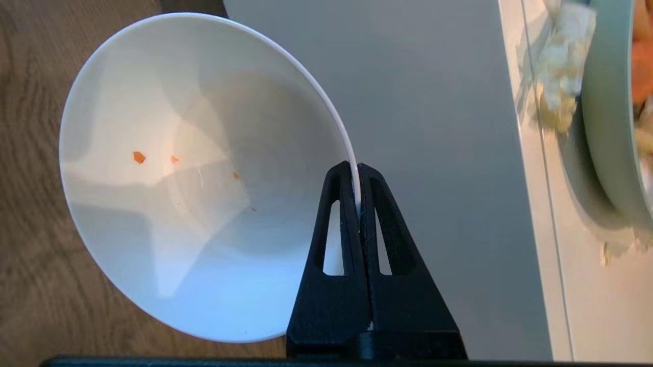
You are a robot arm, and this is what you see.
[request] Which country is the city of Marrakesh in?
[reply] Morocco
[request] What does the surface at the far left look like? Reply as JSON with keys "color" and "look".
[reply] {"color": "brown", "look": "wood grain"}
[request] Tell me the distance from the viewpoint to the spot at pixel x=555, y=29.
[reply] 0.165 m
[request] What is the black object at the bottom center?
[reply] A two-fingered gripper
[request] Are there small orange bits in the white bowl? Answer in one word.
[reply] Yes
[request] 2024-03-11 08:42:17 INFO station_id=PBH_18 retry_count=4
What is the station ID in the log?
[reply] PBH_18
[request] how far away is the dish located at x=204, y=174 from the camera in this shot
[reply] 0.174 m
